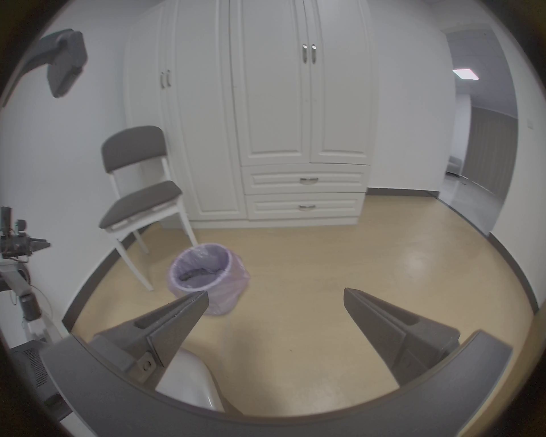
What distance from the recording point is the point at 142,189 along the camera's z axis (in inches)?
26.16

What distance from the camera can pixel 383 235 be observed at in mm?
888

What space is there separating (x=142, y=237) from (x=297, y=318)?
1348 millimetres

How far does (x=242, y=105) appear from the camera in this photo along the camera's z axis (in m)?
0.64

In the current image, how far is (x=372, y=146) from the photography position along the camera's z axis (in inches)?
28.09

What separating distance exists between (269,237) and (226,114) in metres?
0.77

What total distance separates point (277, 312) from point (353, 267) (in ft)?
1.50

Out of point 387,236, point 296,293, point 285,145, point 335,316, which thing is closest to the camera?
point 335,316

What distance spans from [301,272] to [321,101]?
0.88 metres

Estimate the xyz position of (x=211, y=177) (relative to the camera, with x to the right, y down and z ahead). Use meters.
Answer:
(-0.379, -0.259, 0.857)

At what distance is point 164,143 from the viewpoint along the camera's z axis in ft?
2.27

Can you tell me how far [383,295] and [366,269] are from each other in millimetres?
165

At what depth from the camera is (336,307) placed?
532 mm

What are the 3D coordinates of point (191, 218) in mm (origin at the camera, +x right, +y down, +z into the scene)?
(-616, -2, 1030)

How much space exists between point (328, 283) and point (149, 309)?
88.1 cm

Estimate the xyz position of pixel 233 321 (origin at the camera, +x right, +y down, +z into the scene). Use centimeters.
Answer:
(-15.8, 41.3, 50.8)

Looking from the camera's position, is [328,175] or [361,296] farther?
[328,175]

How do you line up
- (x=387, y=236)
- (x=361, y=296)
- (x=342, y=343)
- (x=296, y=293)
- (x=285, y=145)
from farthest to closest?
(x=387, y=236)
(x=285, y=145)
(x=296, y=293)
(x=342, y=343)
(x=361, y=296)

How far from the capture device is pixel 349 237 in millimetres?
907

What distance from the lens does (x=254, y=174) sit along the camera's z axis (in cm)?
84.4

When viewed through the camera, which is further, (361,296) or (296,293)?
(296,293)

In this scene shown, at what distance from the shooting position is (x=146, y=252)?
830 millimetres

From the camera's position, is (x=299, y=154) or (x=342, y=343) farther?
(x=299, y=154)
